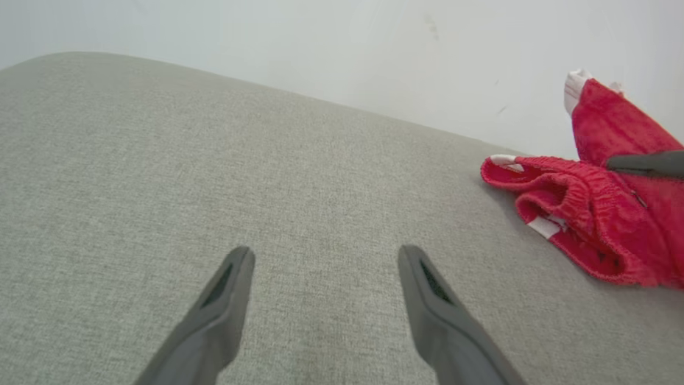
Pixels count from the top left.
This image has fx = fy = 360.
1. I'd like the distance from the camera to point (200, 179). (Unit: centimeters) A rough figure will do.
23 cm
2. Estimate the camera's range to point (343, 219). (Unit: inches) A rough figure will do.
9 in
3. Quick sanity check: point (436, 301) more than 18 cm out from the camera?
No
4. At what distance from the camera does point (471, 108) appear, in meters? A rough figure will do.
0.63 m
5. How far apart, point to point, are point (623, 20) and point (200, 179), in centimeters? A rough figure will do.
65 cm
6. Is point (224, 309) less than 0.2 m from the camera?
Yes
